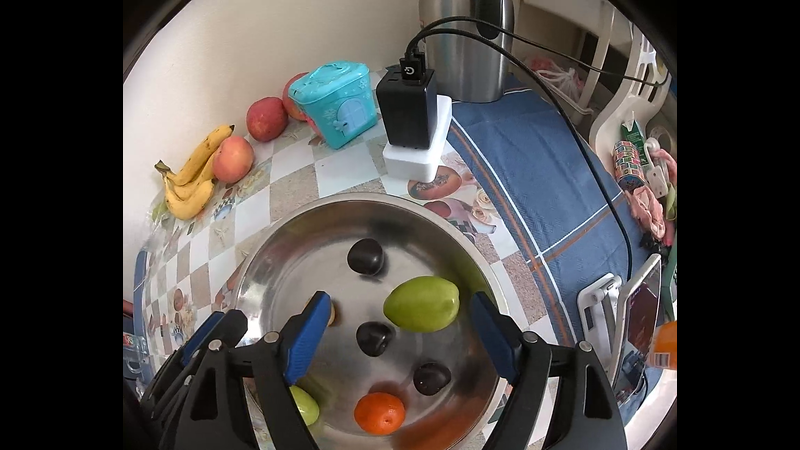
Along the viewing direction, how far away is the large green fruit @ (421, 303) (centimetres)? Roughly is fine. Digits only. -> 13
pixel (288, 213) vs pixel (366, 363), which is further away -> pixel (288, 213)
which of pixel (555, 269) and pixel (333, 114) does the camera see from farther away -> pixel (333, 114)
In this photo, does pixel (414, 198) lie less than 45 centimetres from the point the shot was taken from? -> Yes
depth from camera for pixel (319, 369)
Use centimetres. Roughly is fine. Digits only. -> 15
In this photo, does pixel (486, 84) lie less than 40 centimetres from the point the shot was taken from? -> Yes
